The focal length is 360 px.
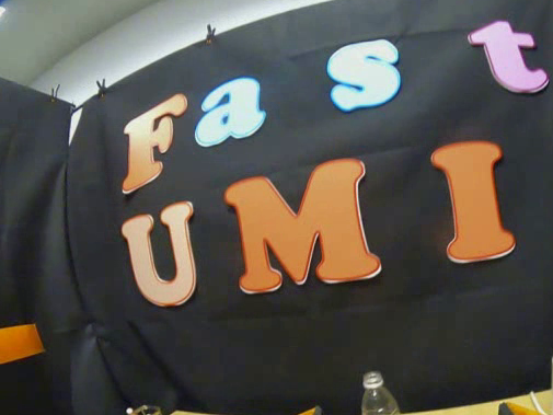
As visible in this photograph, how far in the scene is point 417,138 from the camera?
0.807 meters

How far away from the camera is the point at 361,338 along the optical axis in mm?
794

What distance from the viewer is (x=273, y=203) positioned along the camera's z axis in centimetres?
86.3

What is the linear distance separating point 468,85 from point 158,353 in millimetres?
1167

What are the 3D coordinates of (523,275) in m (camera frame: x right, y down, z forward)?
(0.570, 0.172, 0.655)

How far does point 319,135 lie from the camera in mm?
873

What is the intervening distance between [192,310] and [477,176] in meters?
0.809

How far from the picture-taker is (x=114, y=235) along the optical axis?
937mm

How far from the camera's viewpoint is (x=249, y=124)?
2.930 ft

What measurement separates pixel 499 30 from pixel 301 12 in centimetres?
58.4

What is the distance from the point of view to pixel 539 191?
26.29 inches

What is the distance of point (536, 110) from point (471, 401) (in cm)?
89.4

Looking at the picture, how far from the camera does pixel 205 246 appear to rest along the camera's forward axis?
0.884 metres

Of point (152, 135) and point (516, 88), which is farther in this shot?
point (152, 135)

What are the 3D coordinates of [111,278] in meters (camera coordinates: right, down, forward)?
(-0.493, 0.196, 0.917)

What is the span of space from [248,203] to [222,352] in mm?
432

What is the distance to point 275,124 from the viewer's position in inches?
35.09

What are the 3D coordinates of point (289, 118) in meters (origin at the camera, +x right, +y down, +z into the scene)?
(0.021, -0.258, 0.890)

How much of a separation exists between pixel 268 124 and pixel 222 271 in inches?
16.83
